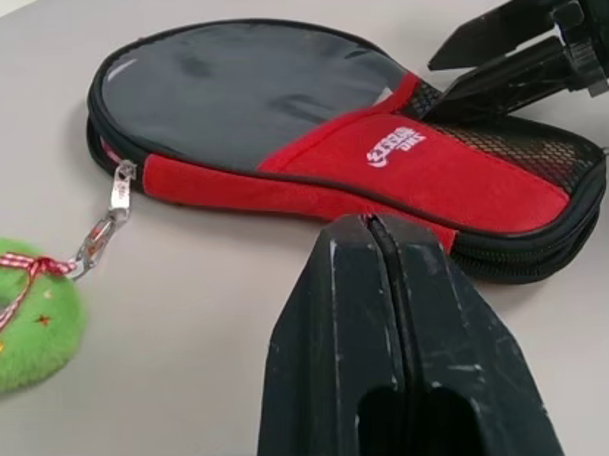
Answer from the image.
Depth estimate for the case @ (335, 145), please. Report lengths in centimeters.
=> Roughly 26 cm.
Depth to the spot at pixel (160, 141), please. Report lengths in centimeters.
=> Its depth is about 28 cm.
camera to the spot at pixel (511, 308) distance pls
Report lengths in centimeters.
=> Somewhere near 22 cm.
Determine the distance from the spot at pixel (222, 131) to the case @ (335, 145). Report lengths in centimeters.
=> Estimated: 6 cm.
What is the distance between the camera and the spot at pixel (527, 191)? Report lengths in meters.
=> I'd say 0.23 m.
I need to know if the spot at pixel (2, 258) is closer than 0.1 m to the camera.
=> No.
